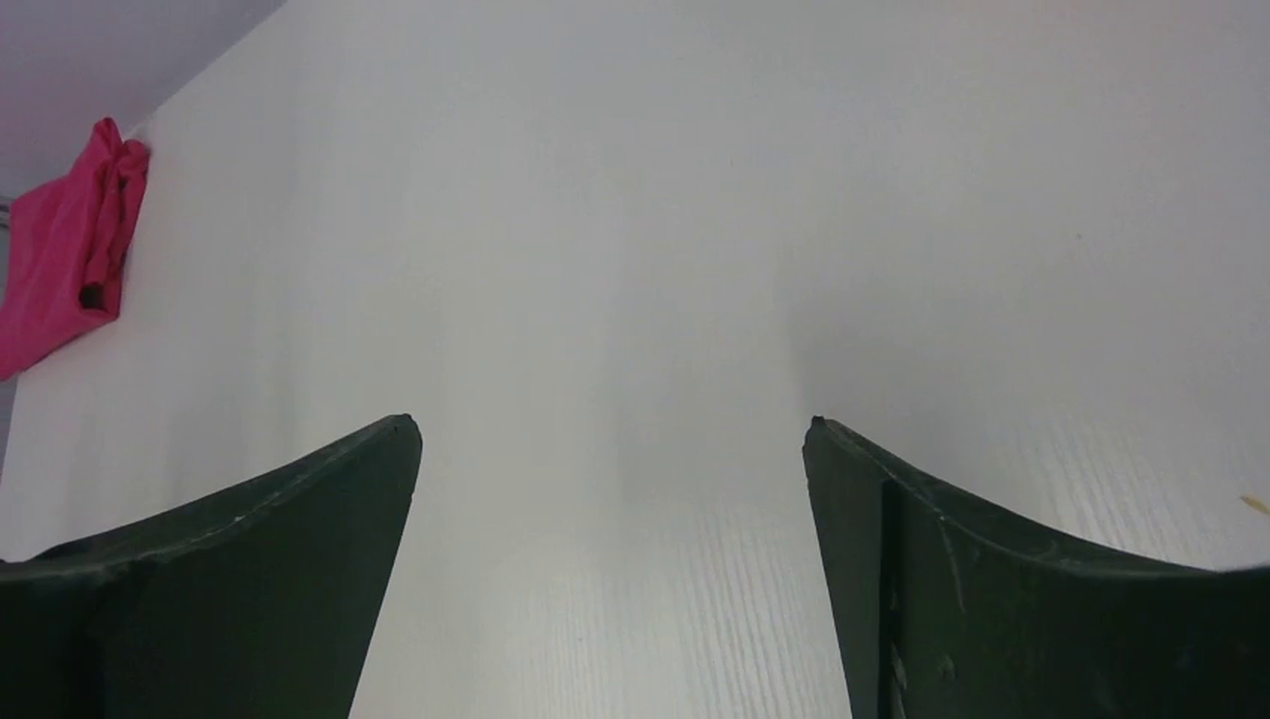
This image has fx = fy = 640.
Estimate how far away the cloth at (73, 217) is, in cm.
63.7
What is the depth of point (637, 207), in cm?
32.3
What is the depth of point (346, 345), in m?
0.412
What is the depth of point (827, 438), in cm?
12.8
